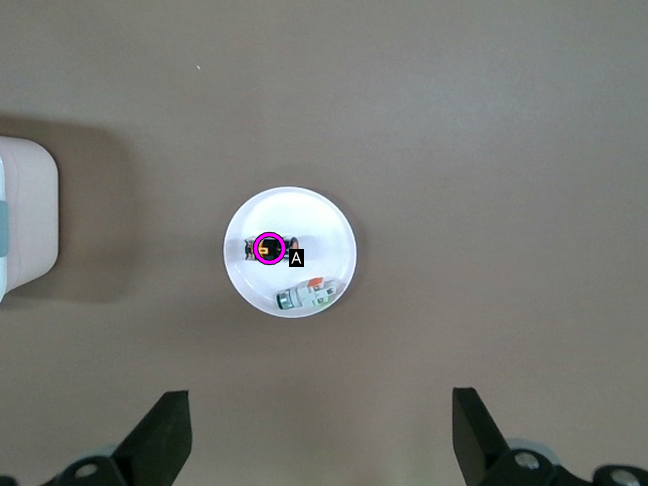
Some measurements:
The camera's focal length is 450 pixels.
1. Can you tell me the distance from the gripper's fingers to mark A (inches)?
17.4 inches.
